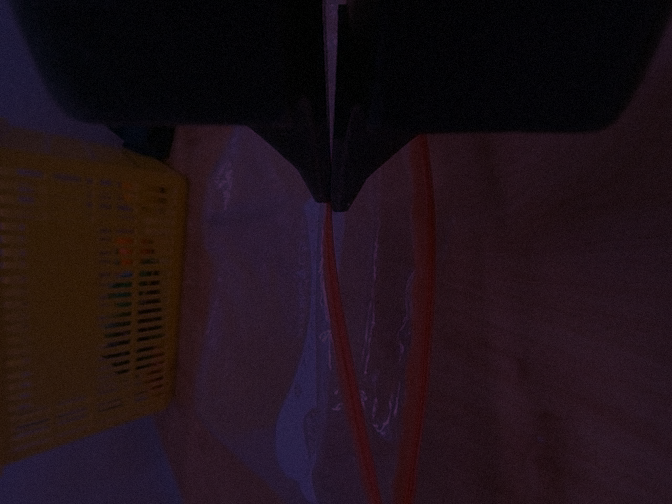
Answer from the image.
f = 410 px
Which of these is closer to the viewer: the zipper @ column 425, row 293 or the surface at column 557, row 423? the surface at column 557, row 423
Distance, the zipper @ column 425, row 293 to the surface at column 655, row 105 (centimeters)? 12 cm
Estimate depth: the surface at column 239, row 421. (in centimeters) 42 cm
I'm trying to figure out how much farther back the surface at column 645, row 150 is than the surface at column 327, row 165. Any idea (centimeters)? 2 cm
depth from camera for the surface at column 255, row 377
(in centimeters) 39 cm
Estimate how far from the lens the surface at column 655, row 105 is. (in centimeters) 13 cm
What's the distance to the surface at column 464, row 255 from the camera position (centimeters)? 19 cm
